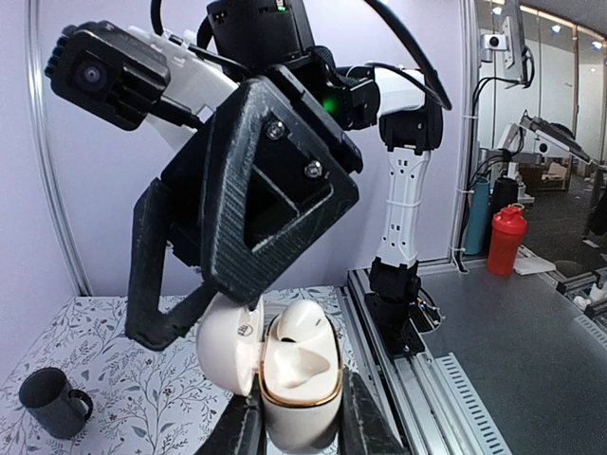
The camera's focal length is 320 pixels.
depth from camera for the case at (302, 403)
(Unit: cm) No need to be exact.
7 cm
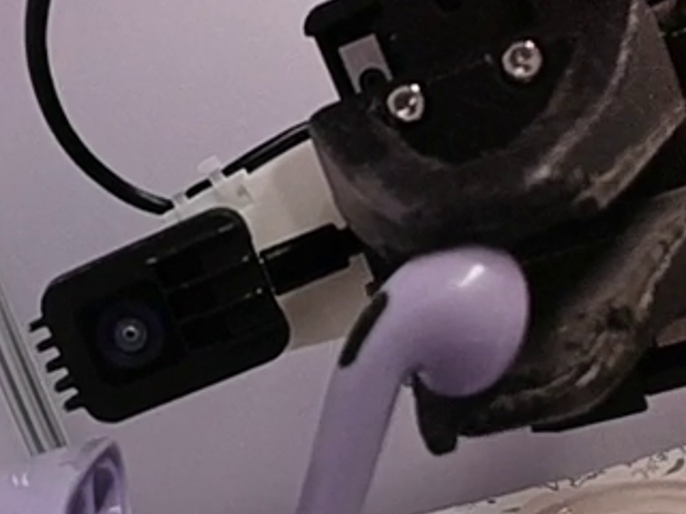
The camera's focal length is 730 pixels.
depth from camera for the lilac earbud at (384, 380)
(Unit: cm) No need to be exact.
7 cm
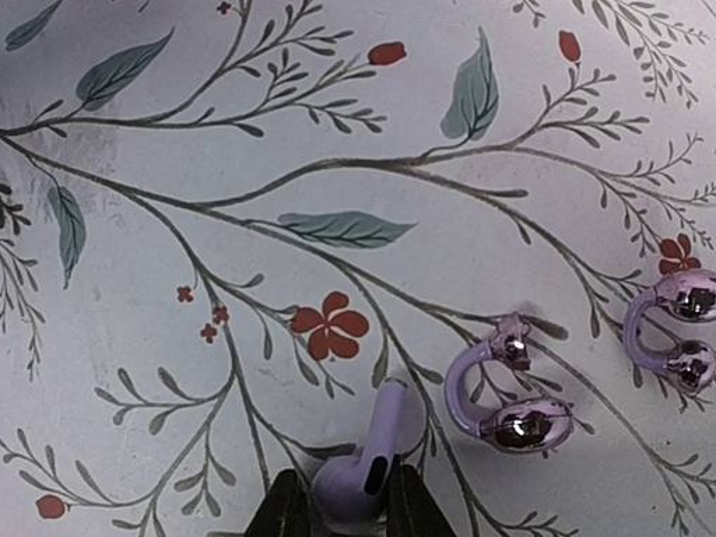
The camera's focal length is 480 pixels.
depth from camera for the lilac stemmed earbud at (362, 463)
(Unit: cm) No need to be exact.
9 cm
